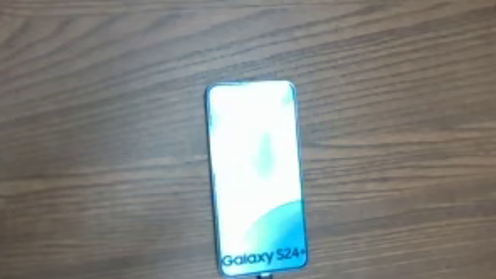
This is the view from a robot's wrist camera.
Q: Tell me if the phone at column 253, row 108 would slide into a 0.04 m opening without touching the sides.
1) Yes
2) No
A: 2
